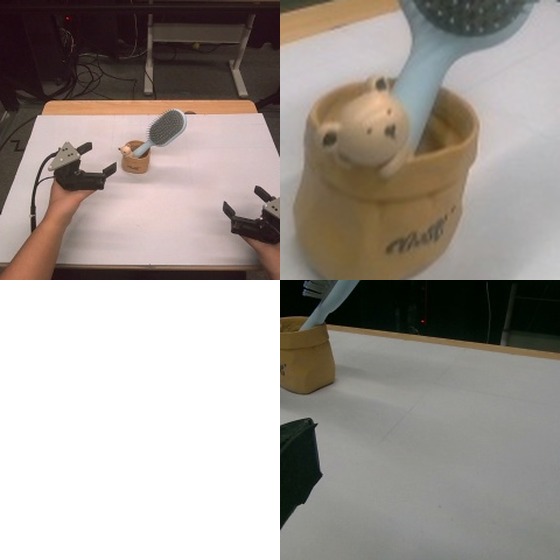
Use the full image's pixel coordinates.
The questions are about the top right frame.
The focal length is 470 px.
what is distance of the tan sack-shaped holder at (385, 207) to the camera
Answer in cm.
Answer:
The z-distance from the camera to the tan sack-shaped holder at (385, 207) is 19.2 centimeters.
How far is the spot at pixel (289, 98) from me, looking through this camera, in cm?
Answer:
Seen from the camera, the spot at pixel (289, 98) lies at a depth of 34.6 centimeters.
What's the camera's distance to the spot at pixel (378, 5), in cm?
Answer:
The spot at pixel (378, 5) sits 56.6 centimeters from the camera.
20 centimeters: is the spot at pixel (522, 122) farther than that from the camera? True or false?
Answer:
True.
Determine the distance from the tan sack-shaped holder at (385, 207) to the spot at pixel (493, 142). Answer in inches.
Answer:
The direct distance between the tan sack-shaped holder at (385, 207) and the spot at pixel (493, 142) works out to 6.5 inches.
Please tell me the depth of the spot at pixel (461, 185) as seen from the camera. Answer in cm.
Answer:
The camera is separated from the spot at pixel (461, 185) by 22.0 centimeters.
